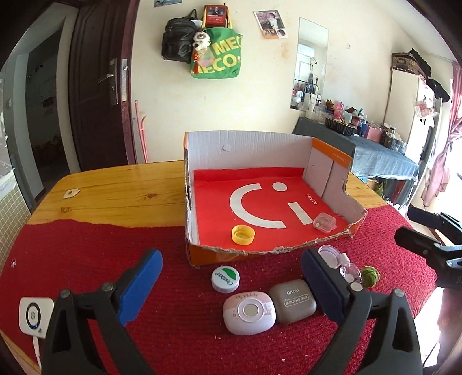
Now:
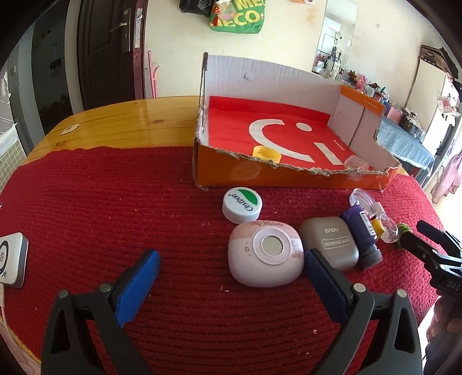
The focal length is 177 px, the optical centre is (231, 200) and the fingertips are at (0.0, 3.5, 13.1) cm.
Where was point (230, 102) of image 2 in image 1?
[213, 173]
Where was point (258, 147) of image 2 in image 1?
[236, 228]
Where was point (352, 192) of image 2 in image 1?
[318, 250]
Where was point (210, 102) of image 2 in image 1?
[195, 176]
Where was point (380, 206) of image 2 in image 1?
[344, 256]
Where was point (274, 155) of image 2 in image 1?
[249, 233]
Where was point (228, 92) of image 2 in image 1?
[210, 164]
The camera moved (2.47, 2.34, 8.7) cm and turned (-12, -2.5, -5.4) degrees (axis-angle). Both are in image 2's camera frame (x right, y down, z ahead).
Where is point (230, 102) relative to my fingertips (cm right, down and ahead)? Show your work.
In image 1: (213, 173)
Lens distortion: too large to triangulate
Depth by eye: about 28.0 cm
Right of the camera: about -0.1 cm
Down from the camera: about -17.3 cm
Offset = (right, down, depth) - fingertips = (-0.1, -17.3, 28.0) - (0.0, 3.5, 13.1) = (-0.1, -20.8, 14.9) cm
If I closed now, would that point be between the fingertips? no
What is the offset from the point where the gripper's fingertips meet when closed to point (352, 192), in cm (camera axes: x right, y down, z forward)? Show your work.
In image 1: (318, 250)
Lens distortion: too large to triangulate
Depth by eye: about 16.8 cm
Right of the camera: about 13.8 cm
Down from the camera: about -0.8 cm
Offset = (right, down, depth) - fingertips = (13.8, -0.8, 16.8) - (0.0, 3.5, 13.1) = (13.8, -4.3, 3.7) cm
If I closed now, would that point be between the fingertips? no
